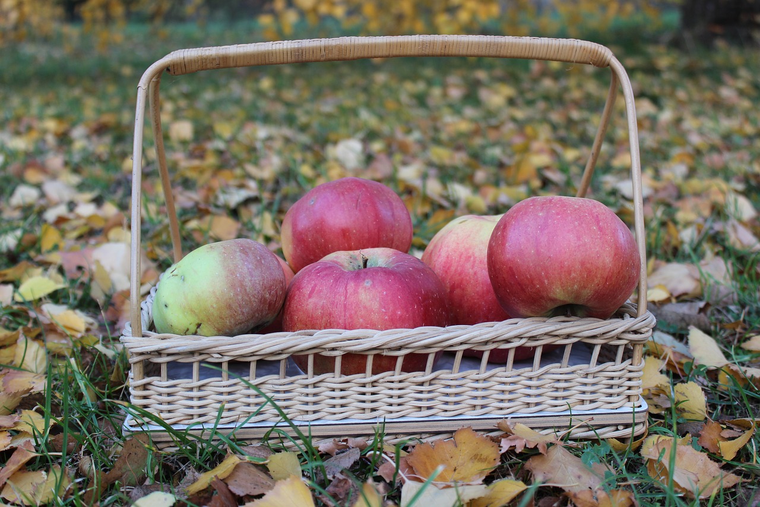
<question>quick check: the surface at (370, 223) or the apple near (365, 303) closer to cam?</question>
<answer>the apple near (365, 303)</answer>
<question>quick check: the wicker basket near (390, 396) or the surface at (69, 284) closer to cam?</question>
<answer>the wicker basket near (390, 396)</answer>
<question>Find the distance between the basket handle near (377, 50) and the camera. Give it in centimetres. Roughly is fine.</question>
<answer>approx. 48 cm</answer>
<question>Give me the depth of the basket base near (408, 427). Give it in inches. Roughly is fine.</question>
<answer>approx. 18 in</answer>
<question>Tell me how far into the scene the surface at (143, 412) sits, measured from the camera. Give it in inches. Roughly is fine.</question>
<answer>approx. 18 in</answer>
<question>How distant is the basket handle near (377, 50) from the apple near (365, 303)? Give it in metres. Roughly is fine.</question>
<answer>approx. 0.13 m</answer>
